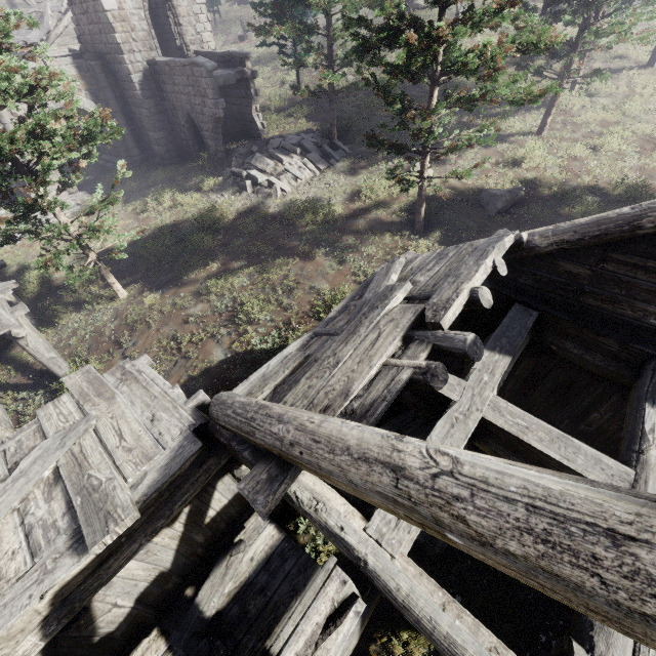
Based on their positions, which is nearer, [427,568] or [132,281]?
[427,568]

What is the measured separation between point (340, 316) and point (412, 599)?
3.84 metres

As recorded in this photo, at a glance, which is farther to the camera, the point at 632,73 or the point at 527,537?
the point at 632,73

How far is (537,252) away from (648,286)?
1416mm

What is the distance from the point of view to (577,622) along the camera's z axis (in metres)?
2.87

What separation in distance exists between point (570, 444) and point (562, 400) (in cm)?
320

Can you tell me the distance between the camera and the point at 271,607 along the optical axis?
17.4 feet

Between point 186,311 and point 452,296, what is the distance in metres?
10.4

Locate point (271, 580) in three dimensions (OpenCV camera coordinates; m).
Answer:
(-0.97, 4.29, 5.57)

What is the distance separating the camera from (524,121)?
1828 centimetres

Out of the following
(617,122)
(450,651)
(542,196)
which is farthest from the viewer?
(617,122)

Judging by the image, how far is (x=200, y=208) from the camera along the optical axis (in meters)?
15.7

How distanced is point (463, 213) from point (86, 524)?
1430 centimetres

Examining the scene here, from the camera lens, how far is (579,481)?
132 cm

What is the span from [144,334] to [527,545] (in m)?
12.7

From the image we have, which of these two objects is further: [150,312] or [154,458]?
[150,312]

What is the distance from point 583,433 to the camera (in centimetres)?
662

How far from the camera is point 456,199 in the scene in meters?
14.0

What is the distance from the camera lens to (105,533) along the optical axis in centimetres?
327

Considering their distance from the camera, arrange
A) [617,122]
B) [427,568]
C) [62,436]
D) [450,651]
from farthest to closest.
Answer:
1. [617,122]
2. [427,568]
3. [62,436]
4. [450,651]

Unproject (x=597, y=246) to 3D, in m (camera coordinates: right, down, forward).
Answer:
(3.79, -1.15, 4.62)

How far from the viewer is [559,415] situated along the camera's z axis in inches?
266

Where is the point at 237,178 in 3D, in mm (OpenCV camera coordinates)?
(-4892, -8042, 17688)
